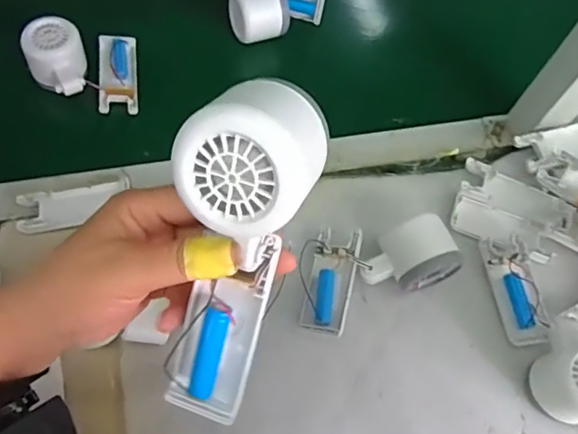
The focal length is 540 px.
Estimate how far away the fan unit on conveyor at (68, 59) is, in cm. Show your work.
Opposite edges: (20, 47), (137, 81)
Actual size ≈ 12.9 cm
Size in the image = √((137 - 20)² + (81 - 47)²) = 122 px
Distance = focal length × actual size / size in the image = 540 × 12.9 / 122 = 57.1 cm
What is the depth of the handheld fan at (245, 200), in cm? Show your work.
Opposite edges: (282, 79), (168, 402)
Actual size ≈ 16.6 cm
Size in the image = √((282 - 168)² + (402 - 79)²) = 343 px
Distance = focal length × actual size / size in the image = 540 × 16.6 / 343 = 26.1 cm
